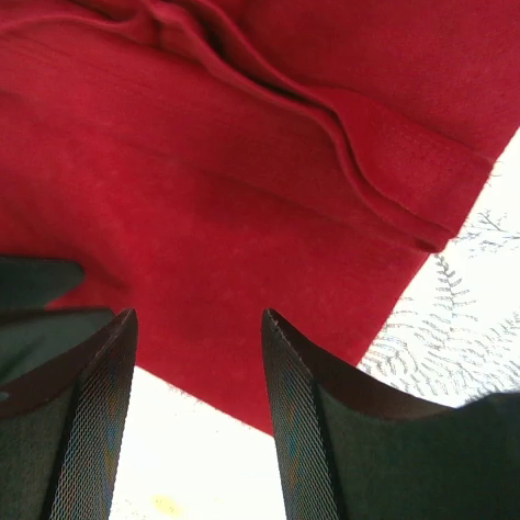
The red cloth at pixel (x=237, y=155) is located 7 centimeters from the end effector's fingertips.
